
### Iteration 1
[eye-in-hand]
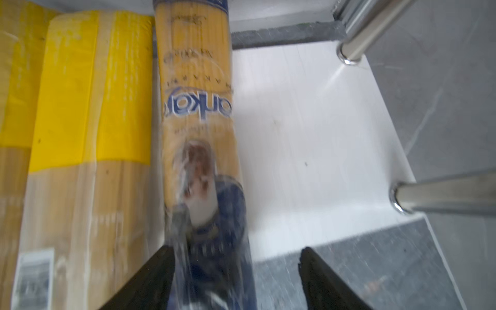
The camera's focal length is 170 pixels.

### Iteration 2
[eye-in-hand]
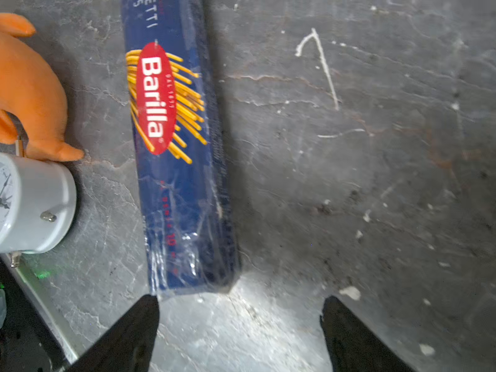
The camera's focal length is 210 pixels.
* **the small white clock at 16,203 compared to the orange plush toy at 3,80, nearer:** small white clock
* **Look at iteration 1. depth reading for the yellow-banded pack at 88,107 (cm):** 12.6
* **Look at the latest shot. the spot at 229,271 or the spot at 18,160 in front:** spot at 229,271
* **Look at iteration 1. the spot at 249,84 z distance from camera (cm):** 18.4
